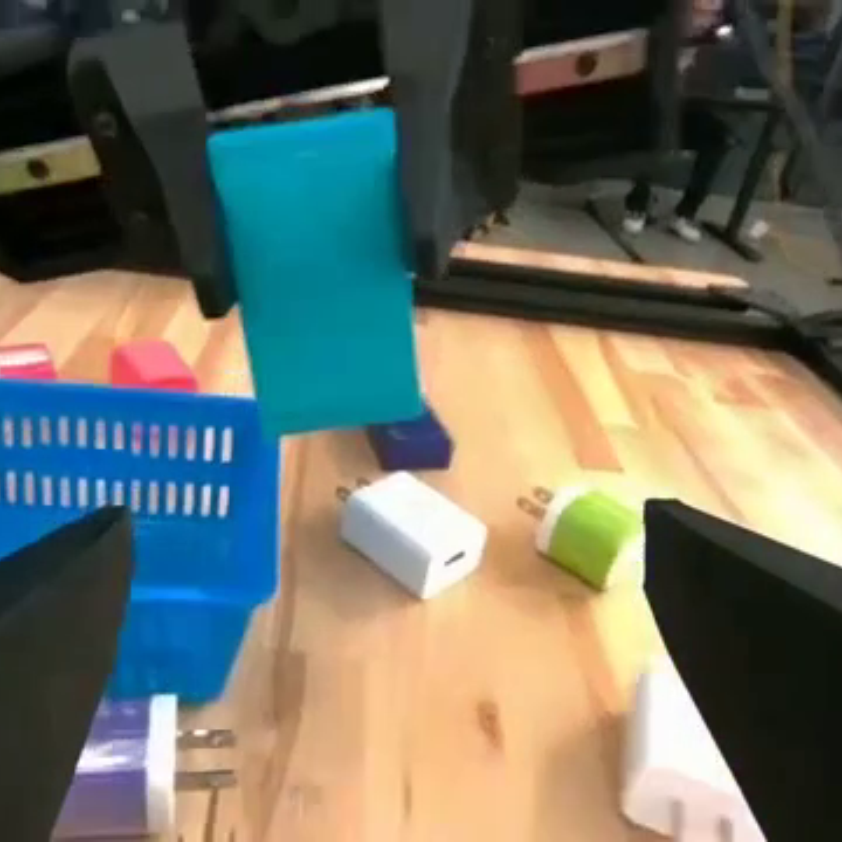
the light blue block at 307,174 distance from fingertips (inches): 2.8
the white plug at 408,527 left/right of gripper: right
end effector advance needed to reach the white plug at 408,527 (inches): 6.5
